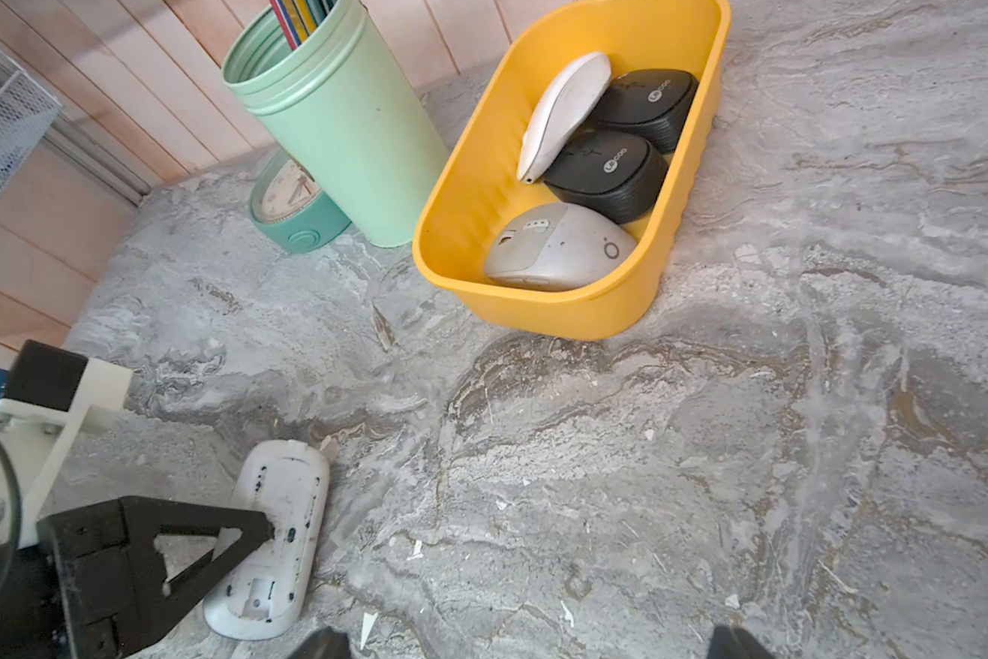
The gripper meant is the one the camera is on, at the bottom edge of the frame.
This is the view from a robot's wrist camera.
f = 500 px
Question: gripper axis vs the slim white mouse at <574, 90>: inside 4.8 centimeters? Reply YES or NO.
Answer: NO

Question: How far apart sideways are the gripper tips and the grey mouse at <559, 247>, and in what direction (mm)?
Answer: 13 millimeters to the right

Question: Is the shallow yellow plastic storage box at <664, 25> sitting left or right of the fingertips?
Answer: right

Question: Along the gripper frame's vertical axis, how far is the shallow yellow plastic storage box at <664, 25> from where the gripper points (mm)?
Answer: 132 millimeters up

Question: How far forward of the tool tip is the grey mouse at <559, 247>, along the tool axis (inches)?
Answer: 9.8 inches

